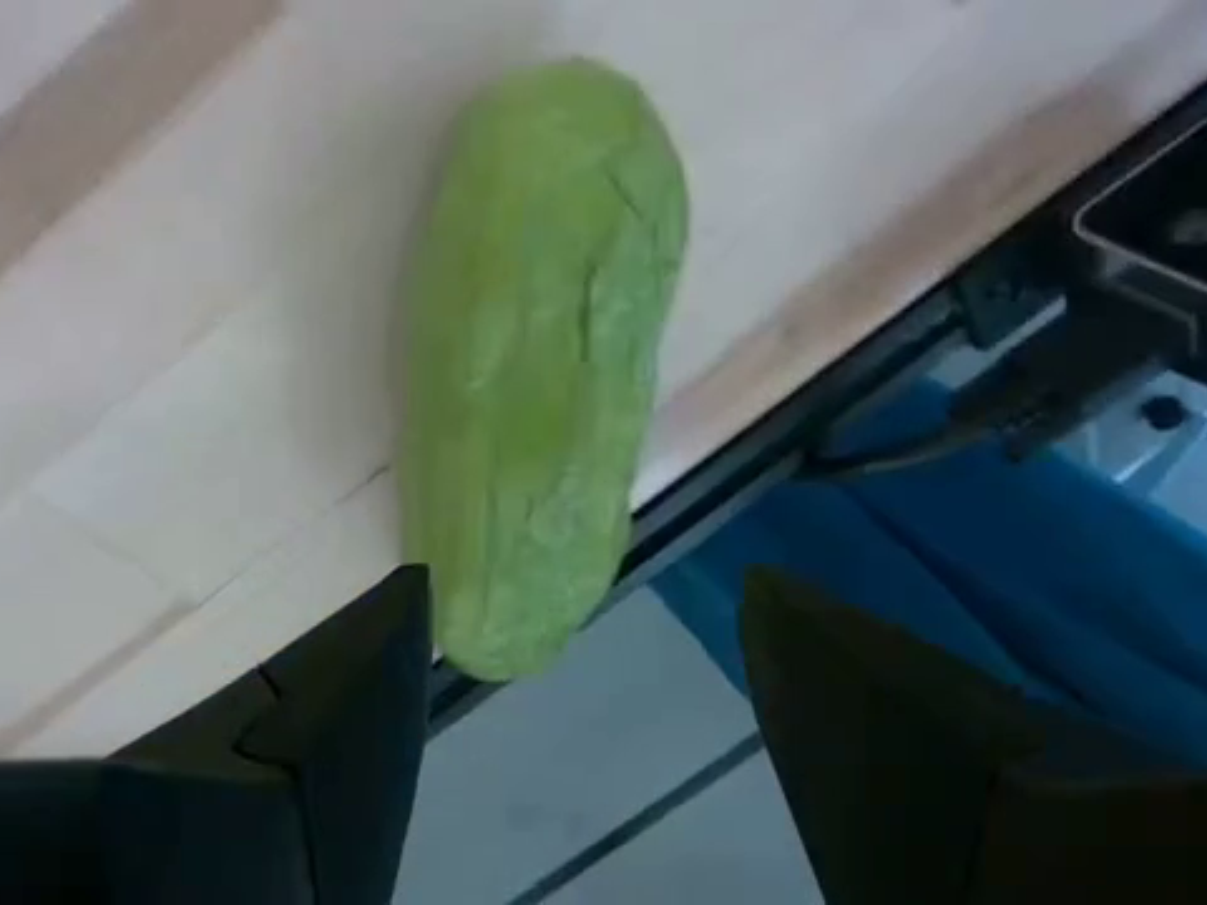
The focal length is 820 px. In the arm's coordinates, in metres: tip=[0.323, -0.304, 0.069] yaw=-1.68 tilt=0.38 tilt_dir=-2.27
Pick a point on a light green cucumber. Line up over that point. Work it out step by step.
Light green cucumber: at (541, 378)
Going straight down, the gripper lands at: (501, 464)
Error right in the image ~ 0.006 m
Error up in the image ~ 0.015 m
Image right, in the arm's axes = (cos(yaw), sin(yaw)) = (cos(-1.68), sin(-1.68)) = (-0.109, -0.994)
Image up, in the arm's axes = (-sin(yaw), cos(yaw)) = (0.994, -0.109)
Move = error right * image right + error up * image up = 0.006 * (-0.109, -0.994) + 0.015 * (0.994, -0.109) = (0.014, -0.008) m
Target = tip + move = (0.323, -0.304) + (0.014, -0.008) = (0.337, -0.312) m
Distance to move = sqrt(0.014**2 + (-0.008)**2) = 0.016 m
Lined up to begin with (within 0.02 m)? 0.016 < 0.02, so yes
